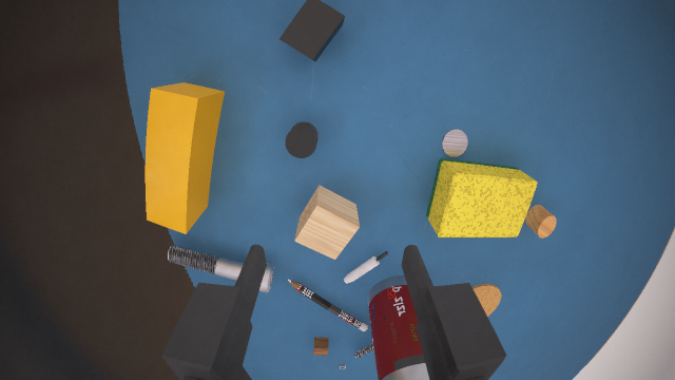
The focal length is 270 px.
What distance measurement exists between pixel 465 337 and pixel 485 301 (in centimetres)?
30.7

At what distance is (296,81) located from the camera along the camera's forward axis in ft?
0.65

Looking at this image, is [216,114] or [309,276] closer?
[216,114]

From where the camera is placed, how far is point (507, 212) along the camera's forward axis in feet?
0.69

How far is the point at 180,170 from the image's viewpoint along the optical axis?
17.6cm

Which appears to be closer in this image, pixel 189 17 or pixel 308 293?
pixel 189 17

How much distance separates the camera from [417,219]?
0.831 feet

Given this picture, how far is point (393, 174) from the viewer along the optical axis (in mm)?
234

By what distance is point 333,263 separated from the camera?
0.27 m

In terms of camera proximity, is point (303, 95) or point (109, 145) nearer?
point (303, 95)

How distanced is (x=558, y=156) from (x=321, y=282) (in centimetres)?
29.7

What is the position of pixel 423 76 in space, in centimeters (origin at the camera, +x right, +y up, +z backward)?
(6.9, 9.1, -19.8)

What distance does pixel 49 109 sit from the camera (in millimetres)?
292

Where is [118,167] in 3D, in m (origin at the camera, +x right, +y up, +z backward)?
(-0.533, 0.055, -0.515)

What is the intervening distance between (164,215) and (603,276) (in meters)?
0.68

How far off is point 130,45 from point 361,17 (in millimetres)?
207

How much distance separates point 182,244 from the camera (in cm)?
26.3
